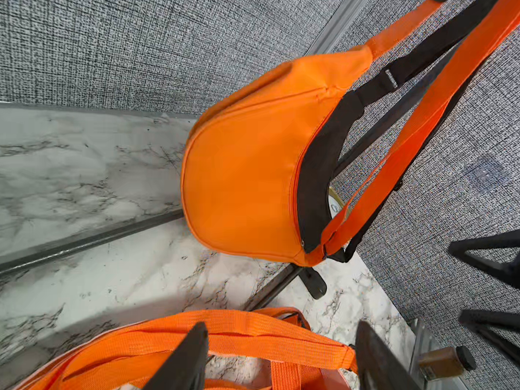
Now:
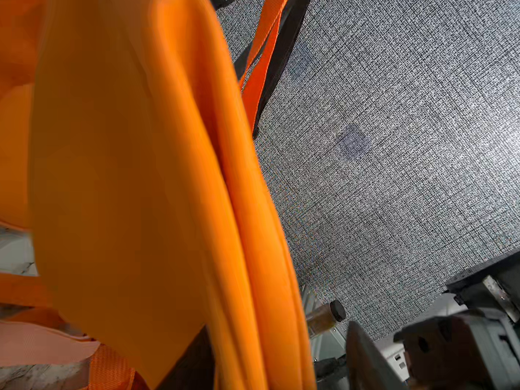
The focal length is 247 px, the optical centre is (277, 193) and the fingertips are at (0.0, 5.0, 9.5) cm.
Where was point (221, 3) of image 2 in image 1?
[390, 90]
